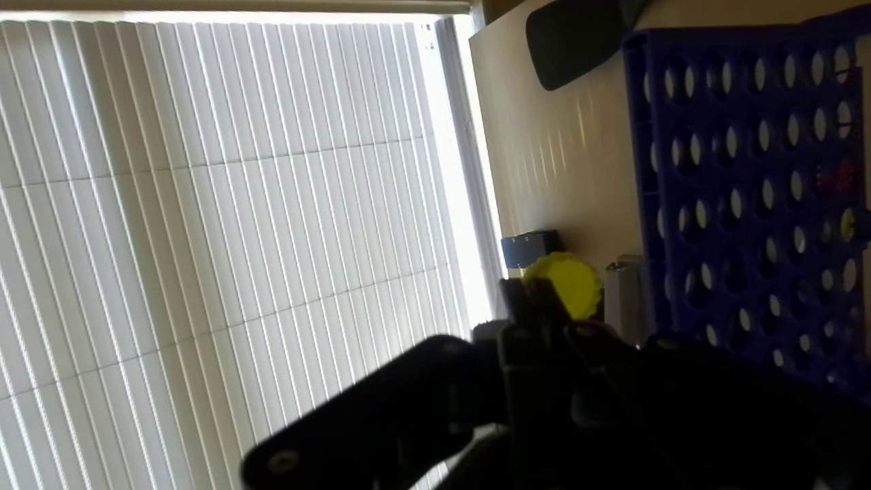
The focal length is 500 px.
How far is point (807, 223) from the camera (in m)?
0.309
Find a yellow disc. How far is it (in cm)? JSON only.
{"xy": [576, 281], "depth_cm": 16.9}
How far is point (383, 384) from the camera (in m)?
0.104
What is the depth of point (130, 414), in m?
0.604
